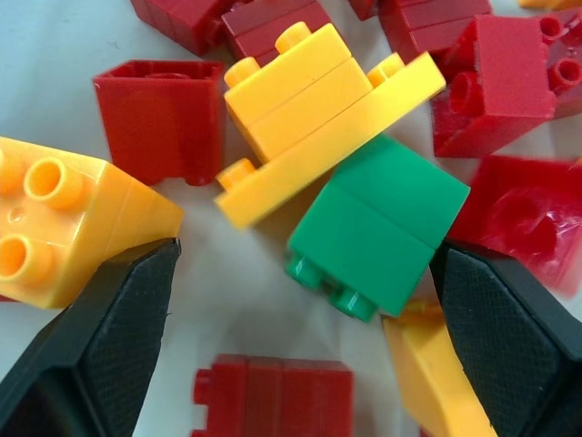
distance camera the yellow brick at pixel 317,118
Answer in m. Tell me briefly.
0.088 meters, roughly.
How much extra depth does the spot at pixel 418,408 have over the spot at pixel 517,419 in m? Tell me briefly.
by 0.032 meters
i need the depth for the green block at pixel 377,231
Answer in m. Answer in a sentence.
It's roughly 0.089 meters from the lens.
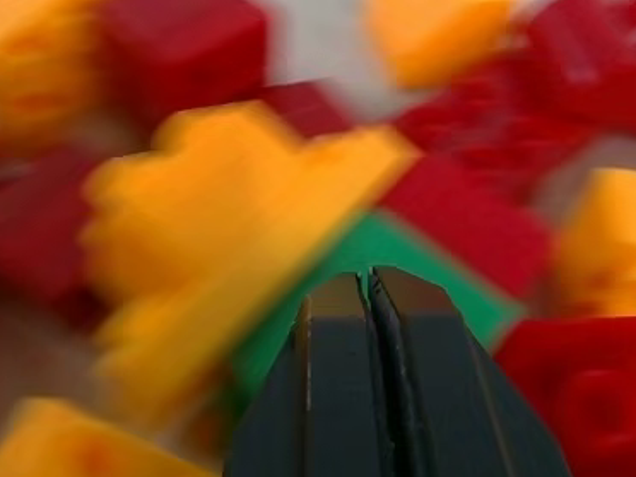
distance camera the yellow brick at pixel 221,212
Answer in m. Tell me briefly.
0.110 meters, roughly.
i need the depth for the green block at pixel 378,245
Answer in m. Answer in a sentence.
It's roughly 0.114 meters from the lens.
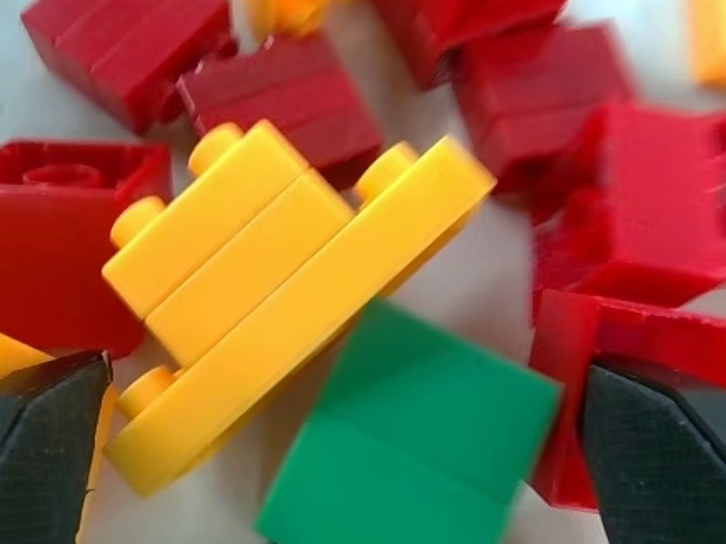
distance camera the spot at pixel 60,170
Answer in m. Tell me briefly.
0.113 meters, roughly.
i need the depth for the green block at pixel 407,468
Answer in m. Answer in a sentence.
It's roughly 0.093 meters from the lens.
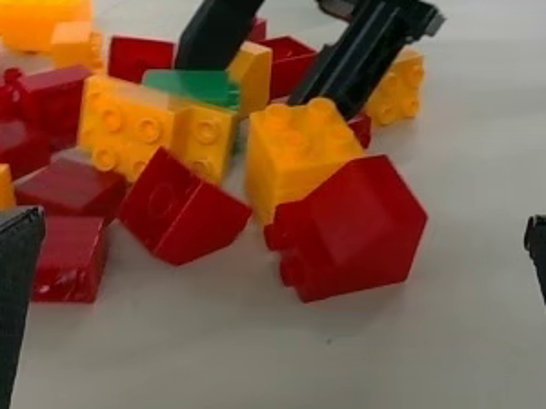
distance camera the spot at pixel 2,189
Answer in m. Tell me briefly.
0.241 meters, roughly.
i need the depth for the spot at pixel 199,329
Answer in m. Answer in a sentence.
It's roughly 0.233 meters from the lens.
